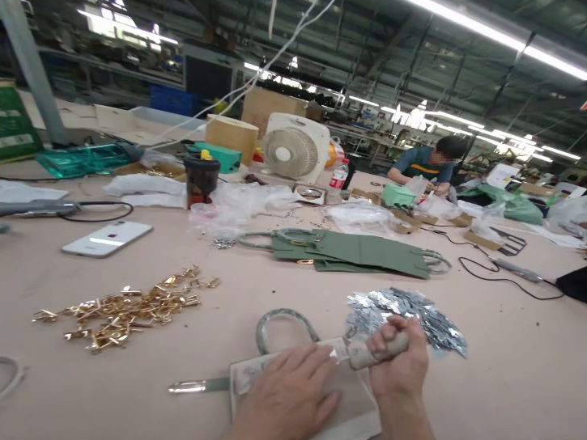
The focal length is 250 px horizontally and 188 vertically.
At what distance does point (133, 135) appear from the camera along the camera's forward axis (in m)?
1.353

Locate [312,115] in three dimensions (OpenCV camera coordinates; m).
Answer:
(0.371, -2.458, 4.612)

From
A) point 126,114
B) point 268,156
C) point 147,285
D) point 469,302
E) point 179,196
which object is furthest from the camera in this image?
point 126,114

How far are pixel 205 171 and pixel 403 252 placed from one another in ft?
2.123

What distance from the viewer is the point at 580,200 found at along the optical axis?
1.606m

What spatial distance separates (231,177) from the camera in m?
1.143

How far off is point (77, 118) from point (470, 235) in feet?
5.893

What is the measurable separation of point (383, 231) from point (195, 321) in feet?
2.179

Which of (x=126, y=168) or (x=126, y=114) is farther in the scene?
(x=126, y=114)

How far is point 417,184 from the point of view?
1.145m

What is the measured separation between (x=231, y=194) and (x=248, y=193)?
0.062 meters

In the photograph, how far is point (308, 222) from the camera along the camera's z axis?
89.1 cm

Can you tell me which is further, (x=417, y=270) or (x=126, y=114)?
(x=126, y=114)

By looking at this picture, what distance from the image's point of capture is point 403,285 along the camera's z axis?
622 millimetres

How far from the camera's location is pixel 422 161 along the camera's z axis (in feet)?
6.102

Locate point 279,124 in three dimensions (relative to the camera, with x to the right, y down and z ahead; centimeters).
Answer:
(-4.8, -54.1, 114.5)

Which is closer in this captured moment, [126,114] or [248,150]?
[248,150]

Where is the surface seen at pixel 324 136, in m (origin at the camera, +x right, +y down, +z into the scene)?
(0.132, -0.464, 1.071)

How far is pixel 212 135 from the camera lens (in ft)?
4.048

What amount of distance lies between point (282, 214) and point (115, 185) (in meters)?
0.448

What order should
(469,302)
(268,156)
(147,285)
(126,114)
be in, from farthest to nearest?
(126,114) → (268,156) → (469,302) → (147,285)

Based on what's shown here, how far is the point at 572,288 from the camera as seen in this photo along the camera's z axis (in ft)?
2.464

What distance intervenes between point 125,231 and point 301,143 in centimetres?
75.1
